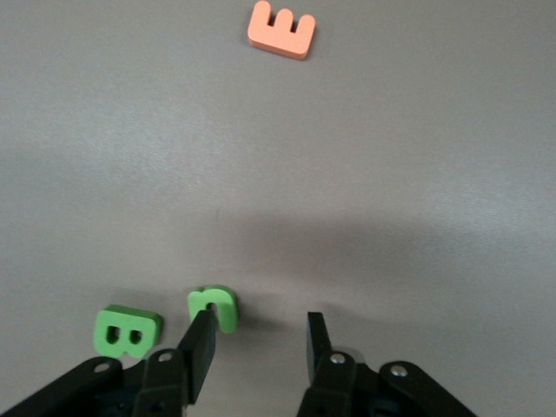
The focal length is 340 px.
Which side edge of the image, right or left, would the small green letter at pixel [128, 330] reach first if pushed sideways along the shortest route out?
left

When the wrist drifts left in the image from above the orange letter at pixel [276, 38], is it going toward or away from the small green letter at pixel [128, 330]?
toward

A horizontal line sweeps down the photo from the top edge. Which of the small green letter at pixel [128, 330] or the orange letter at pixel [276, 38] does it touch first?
the orange letter

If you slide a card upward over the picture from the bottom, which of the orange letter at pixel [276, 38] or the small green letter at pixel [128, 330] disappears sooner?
the small green letter

